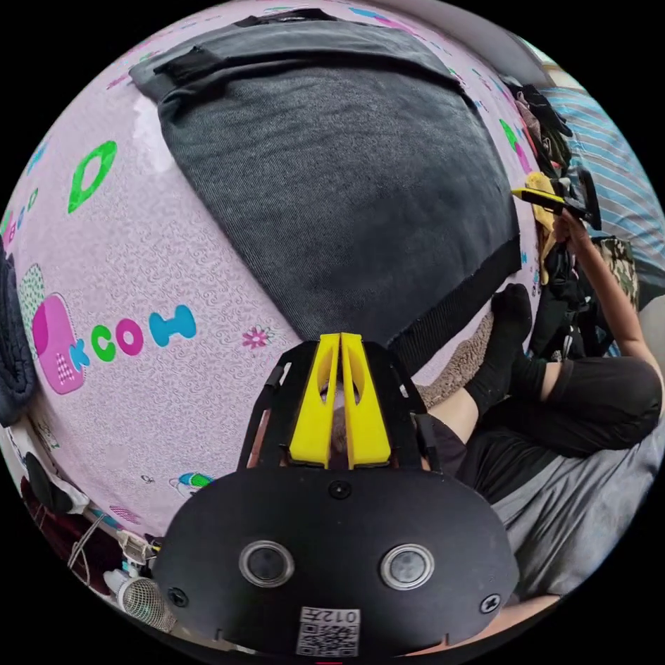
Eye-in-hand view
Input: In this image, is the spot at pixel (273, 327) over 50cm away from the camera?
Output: no
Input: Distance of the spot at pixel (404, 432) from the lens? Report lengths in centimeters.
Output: approximately 6.7cm
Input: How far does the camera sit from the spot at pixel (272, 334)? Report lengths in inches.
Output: approximately 8.9in
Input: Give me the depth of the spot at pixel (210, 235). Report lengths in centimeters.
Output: approximately 17.4cm
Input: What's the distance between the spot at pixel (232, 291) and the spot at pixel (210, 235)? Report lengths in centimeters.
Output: approximately 6.7cm
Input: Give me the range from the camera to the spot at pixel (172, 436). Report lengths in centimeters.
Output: approximately 20.4cm
